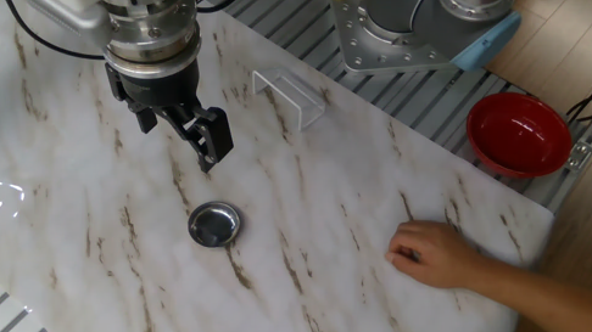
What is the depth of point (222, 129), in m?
0.56
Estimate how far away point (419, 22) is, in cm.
91.5
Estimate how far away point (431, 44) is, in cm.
92.7
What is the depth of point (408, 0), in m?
0.91
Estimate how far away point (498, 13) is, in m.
0.82
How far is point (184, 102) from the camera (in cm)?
54.2
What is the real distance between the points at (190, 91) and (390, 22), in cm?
55.6
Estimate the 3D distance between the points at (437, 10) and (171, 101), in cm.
52.4
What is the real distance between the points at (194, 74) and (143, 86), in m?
0.05
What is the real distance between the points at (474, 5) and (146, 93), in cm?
53.2
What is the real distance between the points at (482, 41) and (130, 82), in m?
0.57
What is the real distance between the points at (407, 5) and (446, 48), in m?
0.10
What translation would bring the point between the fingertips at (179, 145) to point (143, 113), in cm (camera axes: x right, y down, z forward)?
-3.8, -3.4, -1.6
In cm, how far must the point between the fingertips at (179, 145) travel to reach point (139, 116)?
5.5
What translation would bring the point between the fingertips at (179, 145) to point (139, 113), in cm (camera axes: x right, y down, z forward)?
-4.1, -3.3, -2.1
